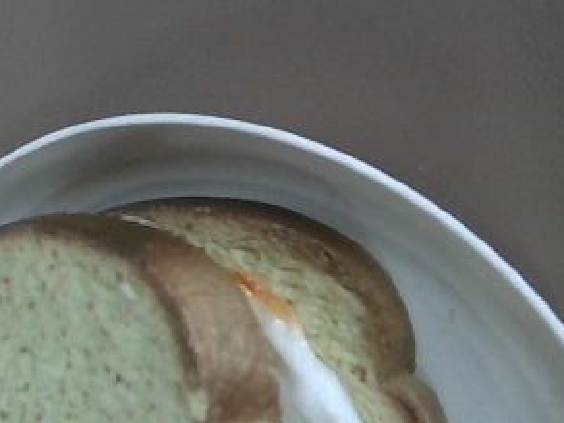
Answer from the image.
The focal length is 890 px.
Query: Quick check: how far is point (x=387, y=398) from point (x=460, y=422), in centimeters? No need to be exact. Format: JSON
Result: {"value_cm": 2}
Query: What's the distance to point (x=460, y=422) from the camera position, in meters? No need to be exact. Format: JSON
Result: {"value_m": 0.21}
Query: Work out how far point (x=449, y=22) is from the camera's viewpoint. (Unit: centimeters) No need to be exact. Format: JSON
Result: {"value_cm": 19}
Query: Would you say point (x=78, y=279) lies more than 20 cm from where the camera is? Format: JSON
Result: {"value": false}
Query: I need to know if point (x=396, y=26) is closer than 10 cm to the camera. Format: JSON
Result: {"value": false}
